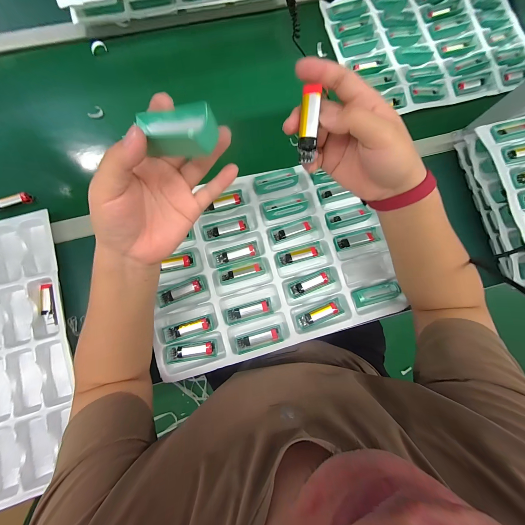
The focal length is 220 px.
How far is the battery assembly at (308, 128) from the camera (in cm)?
21.2
